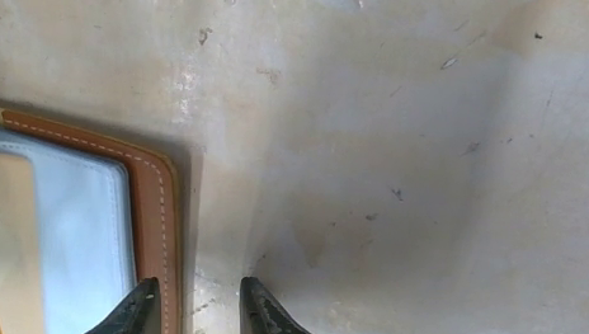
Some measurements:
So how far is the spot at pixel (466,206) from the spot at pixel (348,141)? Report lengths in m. 0.03
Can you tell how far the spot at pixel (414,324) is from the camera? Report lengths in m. 0.13
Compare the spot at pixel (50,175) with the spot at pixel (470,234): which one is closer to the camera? spot at pixel (470,234)
